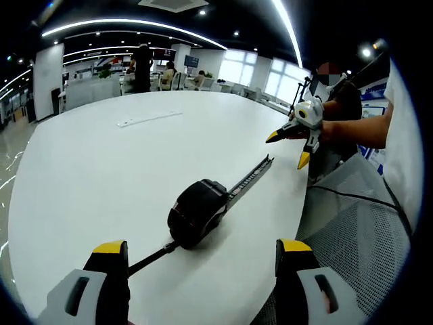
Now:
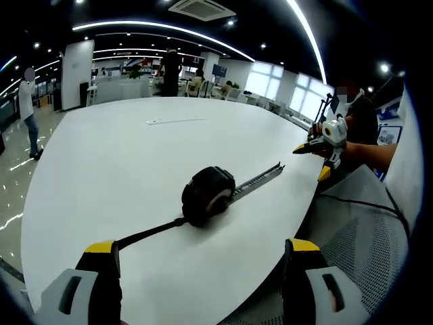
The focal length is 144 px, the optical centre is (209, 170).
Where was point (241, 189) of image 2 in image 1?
[232, 195]
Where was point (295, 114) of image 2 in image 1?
[272, 99]
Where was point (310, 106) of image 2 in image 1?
[287, 90]
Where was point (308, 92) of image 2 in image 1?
[283, 76]
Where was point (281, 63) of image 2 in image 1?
[255, 49]
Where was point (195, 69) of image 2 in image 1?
[166, 62]
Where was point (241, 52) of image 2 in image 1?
[213, 41]
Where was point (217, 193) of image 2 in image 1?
[211, 216]
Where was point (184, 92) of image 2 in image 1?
[156, 86]
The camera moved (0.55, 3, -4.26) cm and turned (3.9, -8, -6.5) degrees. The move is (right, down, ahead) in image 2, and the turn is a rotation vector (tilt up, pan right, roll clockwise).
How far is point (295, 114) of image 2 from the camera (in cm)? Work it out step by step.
Match in image 1: (272, 99)
Lens distortion: too large to triangulate
Depth: about 460.0 cm
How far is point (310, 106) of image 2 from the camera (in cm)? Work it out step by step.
Match in image 1: (287, 90)
Lens distortion: too large to triangulate
Depth: about 403.1 cm
